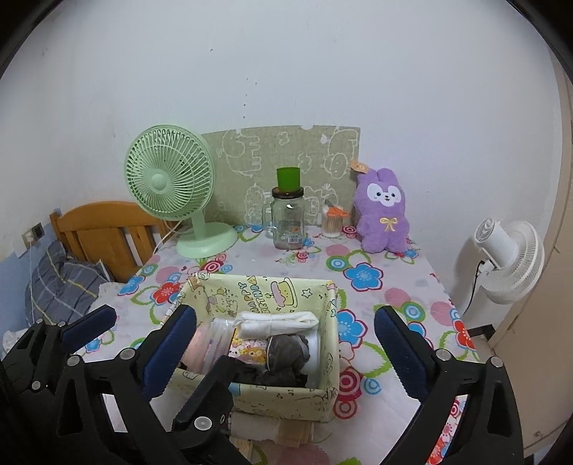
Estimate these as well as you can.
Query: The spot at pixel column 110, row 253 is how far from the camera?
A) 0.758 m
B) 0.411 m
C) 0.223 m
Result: A) 0.758 m
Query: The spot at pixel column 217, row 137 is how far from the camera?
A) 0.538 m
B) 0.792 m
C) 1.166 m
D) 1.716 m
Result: A) 0.538 m
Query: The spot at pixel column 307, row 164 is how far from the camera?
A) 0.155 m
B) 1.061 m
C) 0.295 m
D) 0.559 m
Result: D) 0.559 m
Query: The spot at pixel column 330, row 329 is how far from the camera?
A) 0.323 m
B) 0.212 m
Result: B) 0.212 m
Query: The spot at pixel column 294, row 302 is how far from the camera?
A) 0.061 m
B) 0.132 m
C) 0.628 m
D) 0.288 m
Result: D) 0.288 m
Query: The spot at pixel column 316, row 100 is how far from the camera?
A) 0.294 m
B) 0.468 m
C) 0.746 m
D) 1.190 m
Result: B) 0.468 m
